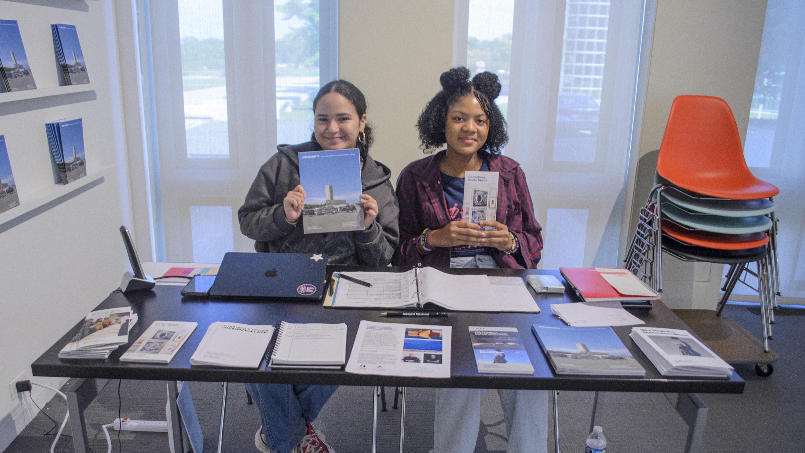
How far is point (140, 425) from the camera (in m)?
2.176
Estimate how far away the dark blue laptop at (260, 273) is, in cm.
168.9
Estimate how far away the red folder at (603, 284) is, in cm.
174.6
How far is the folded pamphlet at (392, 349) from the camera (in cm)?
135.6
